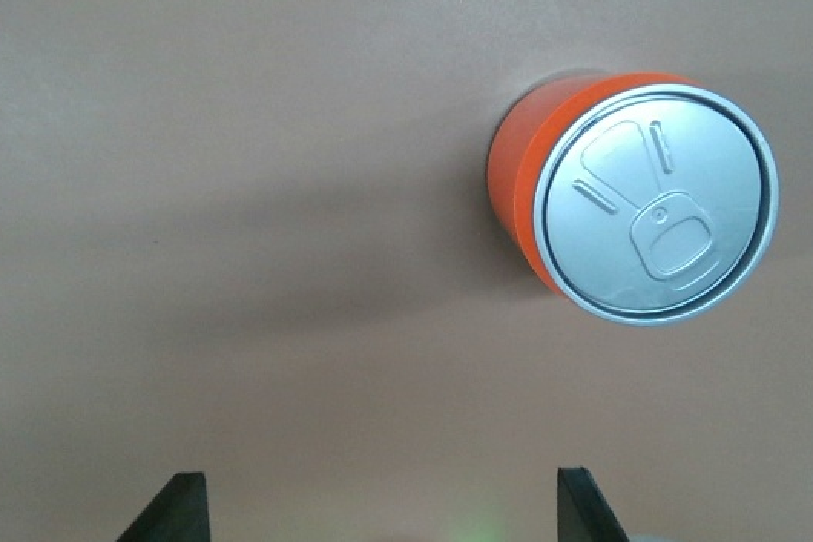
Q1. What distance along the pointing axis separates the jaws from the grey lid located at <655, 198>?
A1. 23.8 centimeters

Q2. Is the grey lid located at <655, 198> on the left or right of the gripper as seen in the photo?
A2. right

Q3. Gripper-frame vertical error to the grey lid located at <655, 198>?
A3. 7.4 centimeters up

